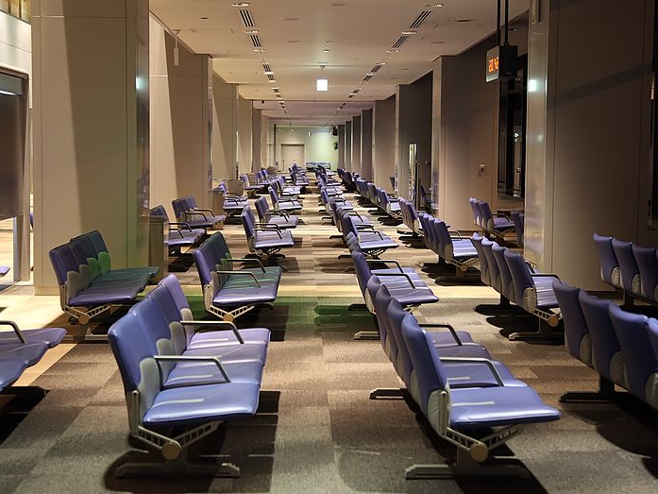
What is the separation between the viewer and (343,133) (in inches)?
2186

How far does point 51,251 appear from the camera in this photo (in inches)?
271

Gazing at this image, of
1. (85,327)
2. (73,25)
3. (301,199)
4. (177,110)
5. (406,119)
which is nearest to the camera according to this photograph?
(85,327)

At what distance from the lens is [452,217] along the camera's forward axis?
17.5 meters

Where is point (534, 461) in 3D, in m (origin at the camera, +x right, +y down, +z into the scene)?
(1.02, 1.07, 4.44)

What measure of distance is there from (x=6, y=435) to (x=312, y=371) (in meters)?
2.18

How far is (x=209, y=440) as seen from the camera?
15.5ft

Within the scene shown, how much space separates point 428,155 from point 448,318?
1604 cm

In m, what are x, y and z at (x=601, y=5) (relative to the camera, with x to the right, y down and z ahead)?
(2.95, -2.61, 9.70)

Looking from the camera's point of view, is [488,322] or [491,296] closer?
[488,322]

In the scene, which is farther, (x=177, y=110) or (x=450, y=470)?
(x=177, y=110)

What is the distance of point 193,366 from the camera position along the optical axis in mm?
4844

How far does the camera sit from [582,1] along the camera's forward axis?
9.69 meters

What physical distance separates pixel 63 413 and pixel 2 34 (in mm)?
17387

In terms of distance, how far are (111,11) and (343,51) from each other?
748 centimetres

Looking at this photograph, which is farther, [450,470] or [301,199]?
[301,199]

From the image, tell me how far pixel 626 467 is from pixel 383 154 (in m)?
25.9

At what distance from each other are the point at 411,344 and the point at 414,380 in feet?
0.85

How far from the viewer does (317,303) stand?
896 centimetres

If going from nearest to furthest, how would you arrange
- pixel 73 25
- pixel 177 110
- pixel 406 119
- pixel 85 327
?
pixel 85 327, pixel 73 25, pixel 177 110, pixel 406 119

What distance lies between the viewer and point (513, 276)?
742 centimetres

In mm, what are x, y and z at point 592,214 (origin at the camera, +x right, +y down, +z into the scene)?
(2917, -355, 9932)

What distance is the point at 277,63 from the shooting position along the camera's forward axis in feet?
61.7
